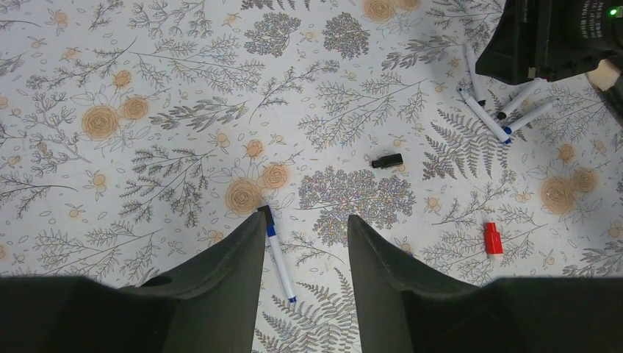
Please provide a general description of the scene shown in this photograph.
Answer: The view looks down on a pale surface covered with a printed pattern of grey foliage and tan flowers. A white and blue pen or marker lies near the gripper's dark fingers, while a small black object and a small red object rest separately to the right. In the upper right, several more white-barrelled items are grouped beside a large black device that is partly out of frame.
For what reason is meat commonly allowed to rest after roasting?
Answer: Resting allows the juices to redistribute, so that less is lost when the meat is carved.
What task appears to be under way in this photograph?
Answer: A gripper appears to be picking up or sorting pens or markers on a patterned surface.
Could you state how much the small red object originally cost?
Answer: The photo cannot show its price.
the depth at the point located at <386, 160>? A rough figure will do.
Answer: 14 inches
